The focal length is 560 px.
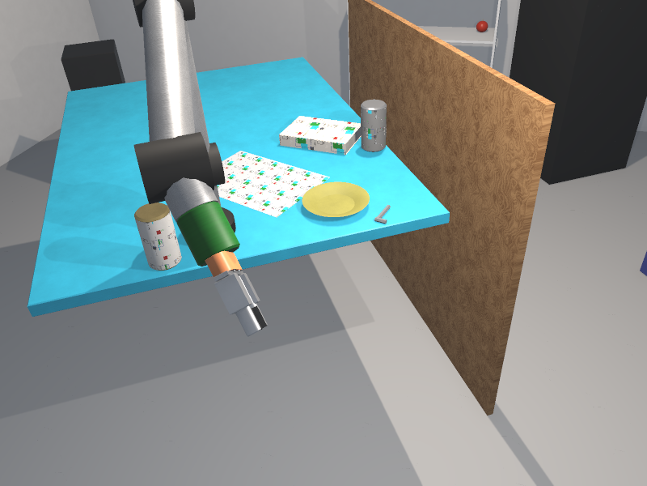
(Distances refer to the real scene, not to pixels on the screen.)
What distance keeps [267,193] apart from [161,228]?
33.7 cm

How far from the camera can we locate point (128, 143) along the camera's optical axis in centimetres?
159.2

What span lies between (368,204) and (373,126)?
0.878 ft

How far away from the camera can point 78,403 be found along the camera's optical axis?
5.985ft

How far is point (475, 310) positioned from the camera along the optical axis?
162.8 cm

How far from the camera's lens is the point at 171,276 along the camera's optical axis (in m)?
1.096

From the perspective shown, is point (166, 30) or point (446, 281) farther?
point (446, 281)

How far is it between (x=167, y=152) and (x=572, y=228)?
7.153 feet

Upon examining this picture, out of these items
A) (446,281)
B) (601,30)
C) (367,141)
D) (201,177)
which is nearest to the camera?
(201,177)

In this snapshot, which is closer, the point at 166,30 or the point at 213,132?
the point at 166,30

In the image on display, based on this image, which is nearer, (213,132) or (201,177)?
(201,177)

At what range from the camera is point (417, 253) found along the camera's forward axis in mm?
1972

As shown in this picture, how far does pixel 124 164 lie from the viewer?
1486 mm

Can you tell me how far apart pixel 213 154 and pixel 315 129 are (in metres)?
0.512

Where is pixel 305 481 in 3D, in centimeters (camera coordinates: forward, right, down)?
(156.2, -5.1, 66.8)

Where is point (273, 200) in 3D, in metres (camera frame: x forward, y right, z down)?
(1.298, -0.116, -0.099)

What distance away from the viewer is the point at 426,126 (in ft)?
5.521

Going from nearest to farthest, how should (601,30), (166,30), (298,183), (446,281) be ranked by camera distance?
(166,30) < (298,183) < (446,281) < (601,30)

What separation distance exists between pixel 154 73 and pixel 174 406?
1.267 meters

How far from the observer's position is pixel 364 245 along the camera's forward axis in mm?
2454

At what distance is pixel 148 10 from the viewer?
87.7 centimetres

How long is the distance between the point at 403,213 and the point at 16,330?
1669mm

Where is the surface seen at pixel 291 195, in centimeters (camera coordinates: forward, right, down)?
(131.1, -7.5, -11.1)
